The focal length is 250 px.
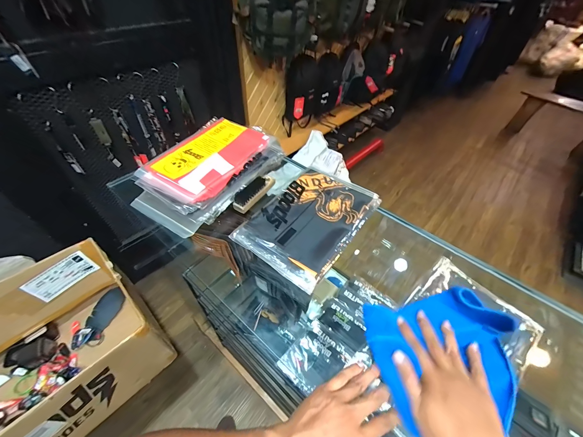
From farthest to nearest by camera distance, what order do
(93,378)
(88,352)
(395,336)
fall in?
(88,352), (93,378), (395,336)

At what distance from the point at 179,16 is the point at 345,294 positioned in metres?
1.209

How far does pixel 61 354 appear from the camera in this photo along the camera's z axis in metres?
1.004

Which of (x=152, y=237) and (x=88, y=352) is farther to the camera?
(x=152, y=237)

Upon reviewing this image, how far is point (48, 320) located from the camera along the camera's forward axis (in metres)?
1.016

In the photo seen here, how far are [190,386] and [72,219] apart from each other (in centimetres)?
101.7

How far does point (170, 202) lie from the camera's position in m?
0.524

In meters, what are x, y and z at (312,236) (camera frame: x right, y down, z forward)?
(0.043, 0.036, 0.497)

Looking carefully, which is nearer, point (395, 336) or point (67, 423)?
point (395, 336)

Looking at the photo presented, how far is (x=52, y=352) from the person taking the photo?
99.1 centimetres

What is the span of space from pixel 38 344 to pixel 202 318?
0.639 m

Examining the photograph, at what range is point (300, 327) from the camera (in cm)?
76.3

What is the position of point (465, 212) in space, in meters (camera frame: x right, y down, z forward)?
(1.573, -0.059, 2.229)

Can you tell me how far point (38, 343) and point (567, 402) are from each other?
1718 mm

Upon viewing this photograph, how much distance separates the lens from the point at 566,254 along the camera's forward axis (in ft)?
6.336

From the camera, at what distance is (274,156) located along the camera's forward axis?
2.043 ft

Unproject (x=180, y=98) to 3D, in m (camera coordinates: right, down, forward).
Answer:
(-0.523, -0.562, 1.155)

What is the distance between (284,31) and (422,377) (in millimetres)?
1268

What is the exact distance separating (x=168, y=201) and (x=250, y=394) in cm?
122.0

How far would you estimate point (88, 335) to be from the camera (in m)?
1.023

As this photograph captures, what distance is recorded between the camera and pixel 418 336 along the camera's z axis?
376 mm

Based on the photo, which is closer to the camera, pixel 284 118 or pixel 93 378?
pixel 93 378

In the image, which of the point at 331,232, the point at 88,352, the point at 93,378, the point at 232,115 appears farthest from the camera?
the point at 232,115
